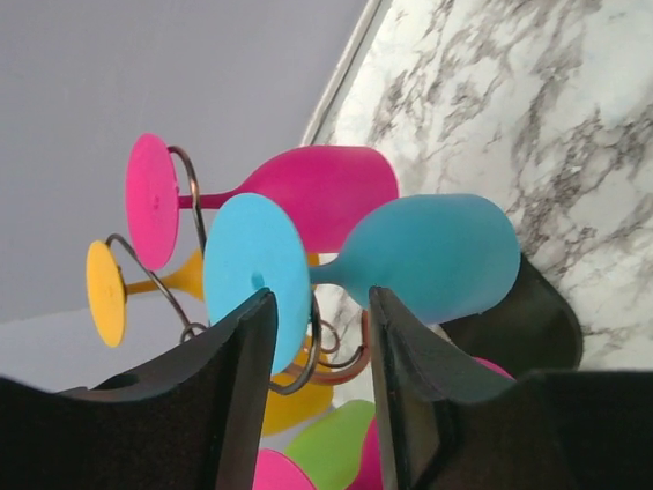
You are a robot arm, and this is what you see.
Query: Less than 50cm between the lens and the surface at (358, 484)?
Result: yes
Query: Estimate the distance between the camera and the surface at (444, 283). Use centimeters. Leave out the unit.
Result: 22.9
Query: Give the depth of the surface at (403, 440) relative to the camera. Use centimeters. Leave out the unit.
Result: 7.8
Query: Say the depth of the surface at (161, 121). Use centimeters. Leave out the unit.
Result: 54.9
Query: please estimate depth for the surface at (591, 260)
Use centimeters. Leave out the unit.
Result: 39.5
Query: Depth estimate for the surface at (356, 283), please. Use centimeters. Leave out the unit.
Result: 21.5
